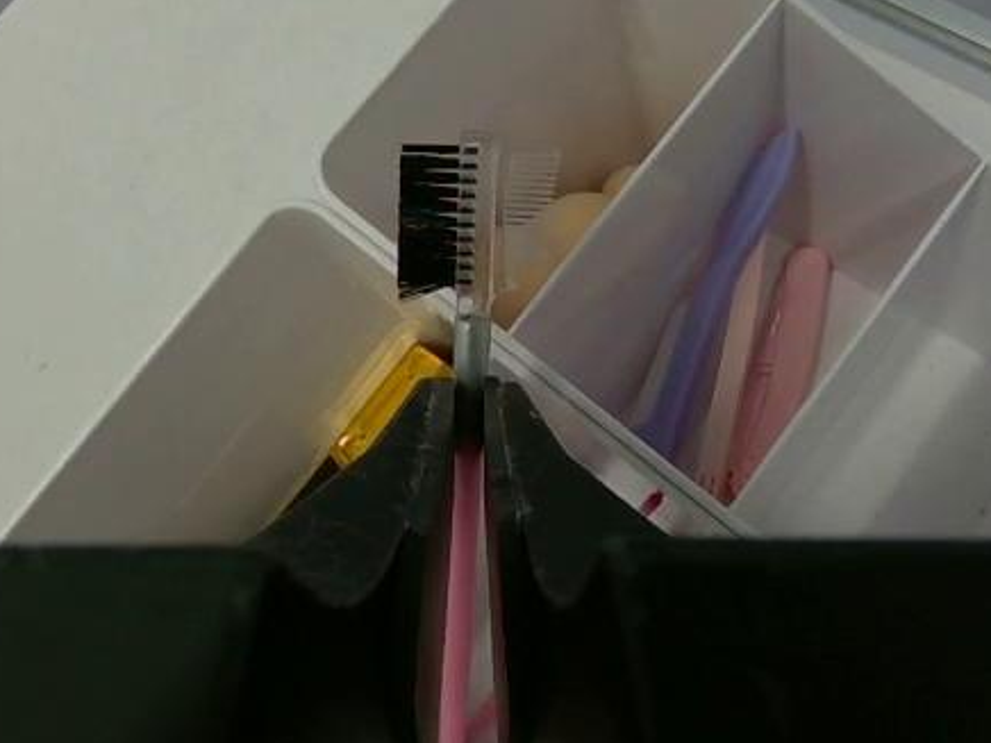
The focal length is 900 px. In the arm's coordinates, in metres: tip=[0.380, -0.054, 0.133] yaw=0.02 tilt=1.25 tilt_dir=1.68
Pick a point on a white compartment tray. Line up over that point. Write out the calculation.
White compartment tray: at (430, 32)
Spot straight below the gripper: (467, 403)
Gap right in the image ≈ -0.007 m
Gap up in the image ≈ 0.076 m
Image right, in the arm's axes = (cos(yaw), sin(yaw)) = (cos(0.02), sin(0.02)) = (1.000, 0.020)
Image up, in the arm's axes = (-sin(yaw), cos(yaw)) = (-0.020, 1.000)
Move = gap right × image right + gap up × image up = -0.007 × (1.000, 0.020) + 0.076 × (-0.020, 1.000) = (-0.009, 0.076) m
New position = tip + move = (0.380, -0.054) + (-0.009, 0.076) = (0.371, 0.022) m
Length of the move = √((-0.009)² + 0.076²) = 0.077 m
Already lined up (within 0.02 m)? 0.077 ≥ 0.02, so no
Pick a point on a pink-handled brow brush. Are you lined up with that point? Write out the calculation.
Pink-handled brow brush: at (467, 226)
Spot straight below the gripper: (467, 403)
Gap right in the image ≈ 0.007 m
Gap up in the image ≈ 0.019 m
Image right, in the arm's axes = (cos(yaw), sin(yaw)) = (cos(0.02), sin(0.02)) = (1.000, 0.020)
Image up, in the arm's axes = (-sin(yaw), cos(yaw)) = (-0.020, 1.000)
Move = gap right × image right + gap up × image up = 0.007 × (1.000, 0.020) + 0.019 × (-0.020, 1.000) = (0.007, 0.019) m
New position = tip + move = (0.380, -0.054) + (0.007, 0.019) = (0.387, -0.035) m
Length of the move = √(0.007² + 0.019²) = 0.02025 m
Lined up (within 0.02 m)? 0.02025 ≥ 0.02, so no
